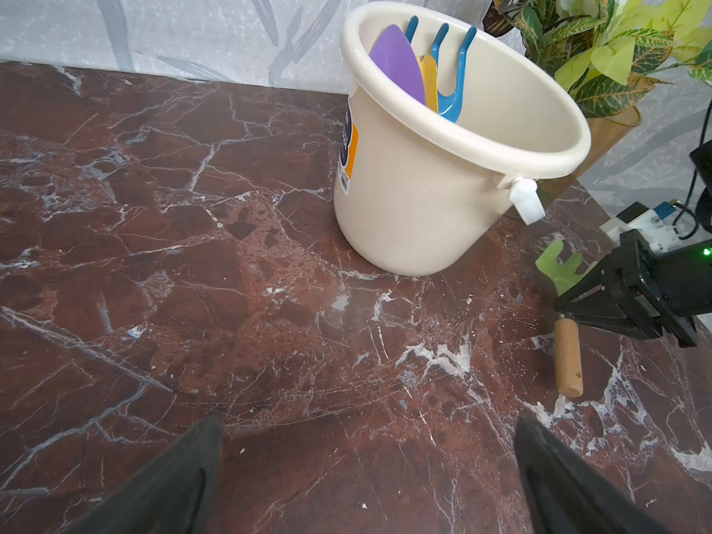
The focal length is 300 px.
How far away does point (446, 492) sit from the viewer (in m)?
0.241

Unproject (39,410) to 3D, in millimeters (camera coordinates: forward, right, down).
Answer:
(207, -211, 90)

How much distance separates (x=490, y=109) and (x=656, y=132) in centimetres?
45.6

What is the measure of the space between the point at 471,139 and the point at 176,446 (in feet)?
0.629

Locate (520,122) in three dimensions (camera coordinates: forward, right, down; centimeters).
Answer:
(30.5, 17.1, -14.1)

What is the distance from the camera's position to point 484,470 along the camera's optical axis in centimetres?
25.7

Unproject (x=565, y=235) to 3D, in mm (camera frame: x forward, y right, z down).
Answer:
(478, 343, -48)

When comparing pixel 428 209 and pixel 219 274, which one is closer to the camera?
pixel 428 209

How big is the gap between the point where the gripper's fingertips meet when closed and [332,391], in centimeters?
17.4

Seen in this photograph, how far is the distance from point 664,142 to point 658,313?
0.458m

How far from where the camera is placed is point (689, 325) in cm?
27.4

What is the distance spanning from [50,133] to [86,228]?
132 millimetres

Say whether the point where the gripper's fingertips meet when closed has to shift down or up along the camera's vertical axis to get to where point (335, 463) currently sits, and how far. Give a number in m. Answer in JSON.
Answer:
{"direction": "down", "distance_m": 0.092}

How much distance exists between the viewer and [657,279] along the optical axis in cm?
26.4

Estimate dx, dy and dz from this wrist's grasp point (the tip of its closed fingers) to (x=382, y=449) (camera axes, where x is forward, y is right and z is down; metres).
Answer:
(0.150, 0.019, 0.090)

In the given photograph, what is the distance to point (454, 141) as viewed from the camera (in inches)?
7.02

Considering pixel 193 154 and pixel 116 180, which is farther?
pixel 193 154

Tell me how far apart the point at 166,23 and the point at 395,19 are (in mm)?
338

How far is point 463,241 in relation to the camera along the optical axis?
28.4 centimetres

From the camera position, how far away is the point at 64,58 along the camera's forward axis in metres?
0.408

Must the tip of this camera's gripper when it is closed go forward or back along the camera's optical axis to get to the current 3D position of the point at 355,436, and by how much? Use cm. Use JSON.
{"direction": "forward", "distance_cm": 15.0}

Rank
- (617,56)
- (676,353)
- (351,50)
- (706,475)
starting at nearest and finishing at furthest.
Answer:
(351,50) < (617,56) < (706,475) < (676,353)

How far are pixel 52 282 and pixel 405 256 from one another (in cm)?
30.1

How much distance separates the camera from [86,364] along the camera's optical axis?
0.743 feet

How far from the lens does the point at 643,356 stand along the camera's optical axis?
14.89 inches

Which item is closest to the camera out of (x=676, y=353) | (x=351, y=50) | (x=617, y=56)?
(x=351, y=50)

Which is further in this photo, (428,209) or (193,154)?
(193,154)
